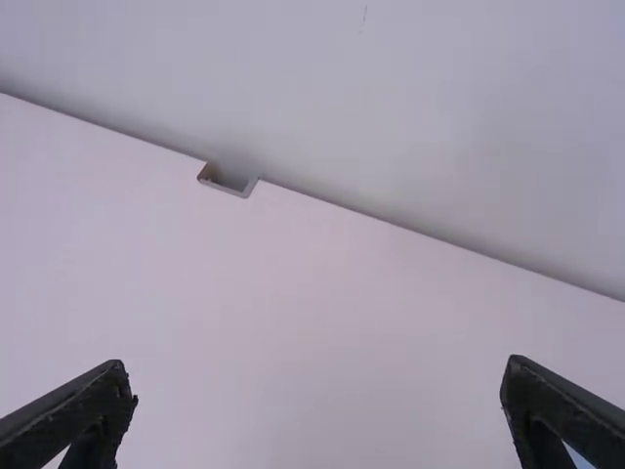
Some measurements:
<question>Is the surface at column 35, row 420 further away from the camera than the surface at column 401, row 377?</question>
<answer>no</answer>
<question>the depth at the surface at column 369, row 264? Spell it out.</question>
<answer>three hundred ninety-two millimetres</answer>
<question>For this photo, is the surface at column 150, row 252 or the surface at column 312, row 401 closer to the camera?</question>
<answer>the surface at column 312, row 401</answer>
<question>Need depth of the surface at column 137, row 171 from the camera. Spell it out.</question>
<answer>four hundred thirty millimetres</answer>
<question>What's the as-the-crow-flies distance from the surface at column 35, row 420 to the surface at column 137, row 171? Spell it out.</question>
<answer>four hundred nine millimetres</answer>
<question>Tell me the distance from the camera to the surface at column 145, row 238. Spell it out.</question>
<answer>three hundred eighty-six millimetres</answer>
